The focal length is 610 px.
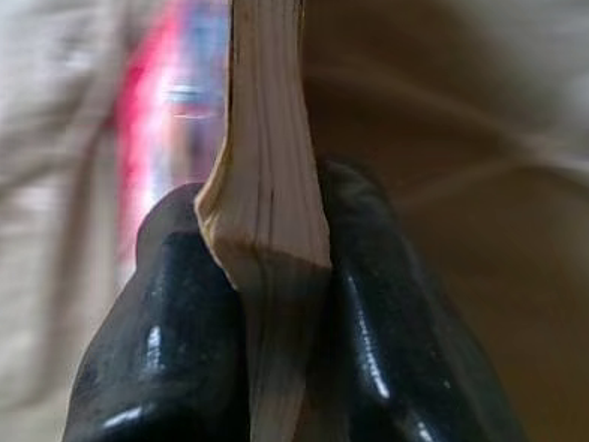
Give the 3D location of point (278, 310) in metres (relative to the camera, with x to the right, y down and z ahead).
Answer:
(-0.002, 0.010, 0.067)

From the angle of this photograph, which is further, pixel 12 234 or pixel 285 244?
pixel 12 234

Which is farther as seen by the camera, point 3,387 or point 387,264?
point 3,387

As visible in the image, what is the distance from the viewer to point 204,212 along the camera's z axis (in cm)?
6.2

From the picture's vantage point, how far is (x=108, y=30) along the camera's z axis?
27.6 cm

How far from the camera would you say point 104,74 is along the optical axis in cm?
26.8

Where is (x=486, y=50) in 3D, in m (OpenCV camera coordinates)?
(0.059, -0.053, 0.189)

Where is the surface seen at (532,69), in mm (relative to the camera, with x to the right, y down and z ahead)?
(70, -45, 180)

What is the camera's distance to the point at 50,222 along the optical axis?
0.256 m

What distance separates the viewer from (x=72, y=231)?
0.250m

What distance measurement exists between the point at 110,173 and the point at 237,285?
0.203m

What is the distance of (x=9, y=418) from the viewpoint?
239 mm

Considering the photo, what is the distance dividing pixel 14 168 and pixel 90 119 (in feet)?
0.158

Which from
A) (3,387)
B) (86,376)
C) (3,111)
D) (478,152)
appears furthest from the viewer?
(3,111)

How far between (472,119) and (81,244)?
0.529 feet

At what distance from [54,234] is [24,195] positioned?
0.100 ft

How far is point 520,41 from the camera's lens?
0.605 feet

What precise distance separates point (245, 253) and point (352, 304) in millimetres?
12

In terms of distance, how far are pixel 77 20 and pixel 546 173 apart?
0.230 meters

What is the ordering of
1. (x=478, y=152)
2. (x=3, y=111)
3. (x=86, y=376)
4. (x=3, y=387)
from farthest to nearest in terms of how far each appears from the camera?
(x=3, y=111)
(x=3, y=387)
(x=478, y=152)
(x=86, y=376)

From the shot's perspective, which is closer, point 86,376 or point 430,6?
point 86,376

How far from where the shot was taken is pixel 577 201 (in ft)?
0.550

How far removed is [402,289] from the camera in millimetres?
62
